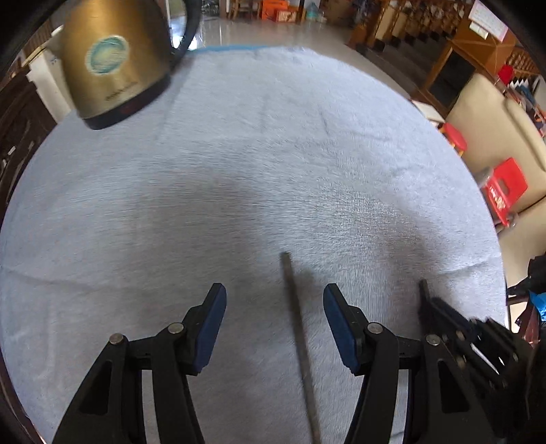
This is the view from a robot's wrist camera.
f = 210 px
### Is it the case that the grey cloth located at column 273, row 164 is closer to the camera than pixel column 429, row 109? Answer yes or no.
Yes.

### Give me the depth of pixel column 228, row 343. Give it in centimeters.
It's about 12.4 cm away.

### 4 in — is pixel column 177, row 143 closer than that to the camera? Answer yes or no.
No.

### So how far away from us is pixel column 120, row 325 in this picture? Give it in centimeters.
I'd estimate 11.6 cm.

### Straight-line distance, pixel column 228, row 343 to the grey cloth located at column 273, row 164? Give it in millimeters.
Roughly 144 mm.

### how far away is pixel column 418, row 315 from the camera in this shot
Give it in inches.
The camera is 5.4 in from pixel column 418, row 315.

